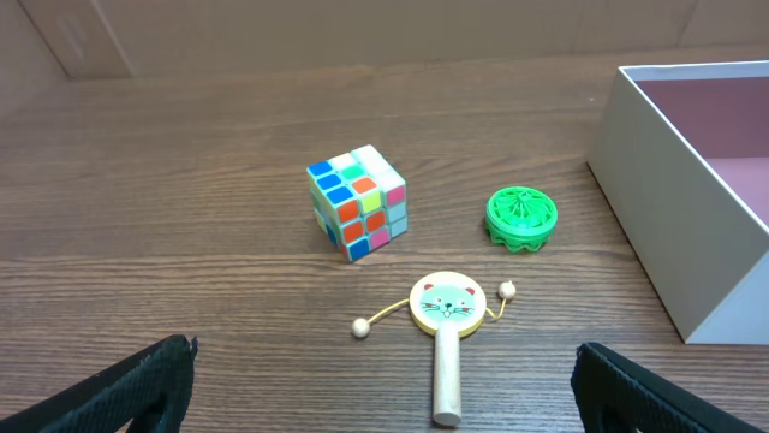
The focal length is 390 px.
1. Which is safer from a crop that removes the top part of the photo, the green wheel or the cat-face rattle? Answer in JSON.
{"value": "the cat-face rattle"}
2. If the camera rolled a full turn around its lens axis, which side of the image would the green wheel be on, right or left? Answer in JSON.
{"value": "right"}
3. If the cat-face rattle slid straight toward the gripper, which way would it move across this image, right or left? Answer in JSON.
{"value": "left"}
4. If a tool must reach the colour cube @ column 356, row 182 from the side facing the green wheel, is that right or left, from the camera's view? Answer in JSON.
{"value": "right"}
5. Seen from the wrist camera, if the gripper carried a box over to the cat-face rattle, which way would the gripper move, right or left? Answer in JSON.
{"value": "right"}
